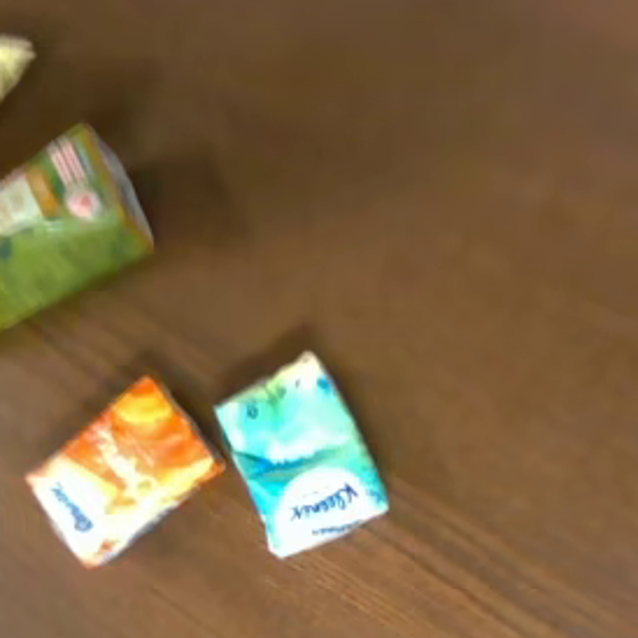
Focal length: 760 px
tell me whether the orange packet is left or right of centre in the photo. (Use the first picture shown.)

left

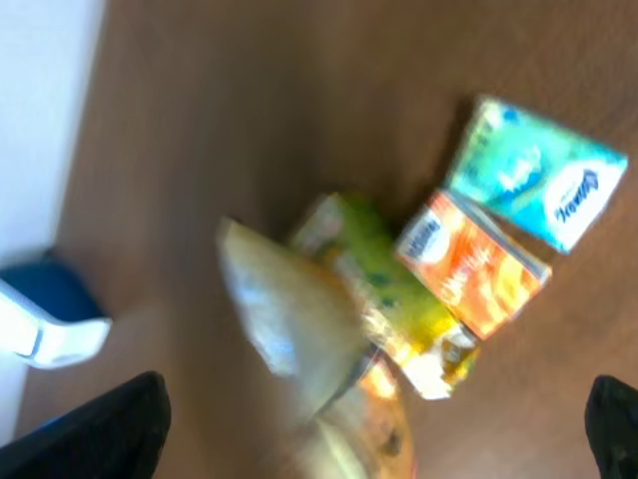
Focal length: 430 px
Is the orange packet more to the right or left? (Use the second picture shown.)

right

